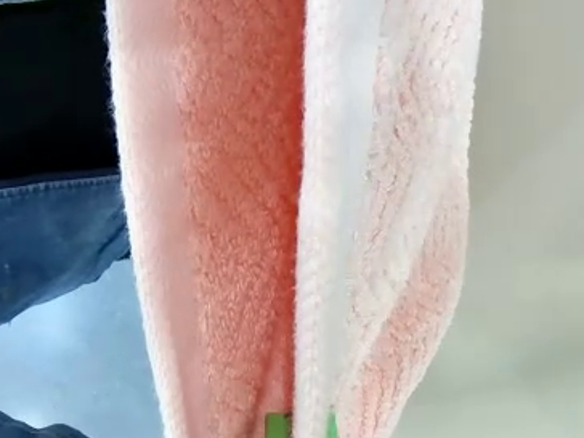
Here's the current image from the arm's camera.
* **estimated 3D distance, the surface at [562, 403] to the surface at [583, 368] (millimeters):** 40
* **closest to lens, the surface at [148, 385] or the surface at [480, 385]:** surface at [480, 385]
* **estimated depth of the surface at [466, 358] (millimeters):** 488
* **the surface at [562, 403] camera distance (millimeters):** 458
